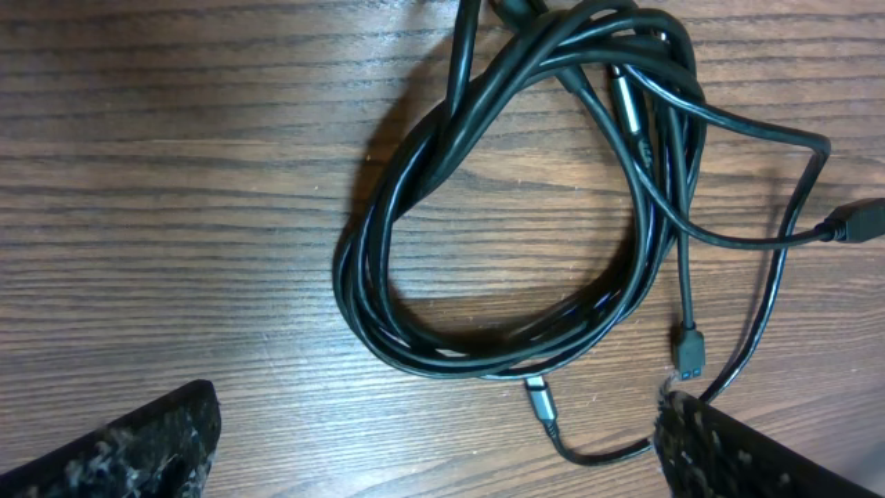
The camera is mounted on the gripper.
**Question:** Along the approach axis only, how far from the fingertips to the small plug at pixel 689,357? Tell me briefly.
**Answer:** Approximately 10.8 centimeters.

**Question:** gripper to the small plug at pixel 689,357: go left or go right? Answer in a sentence.
**Answer:** It's right for the small plug at pixel 689,357.

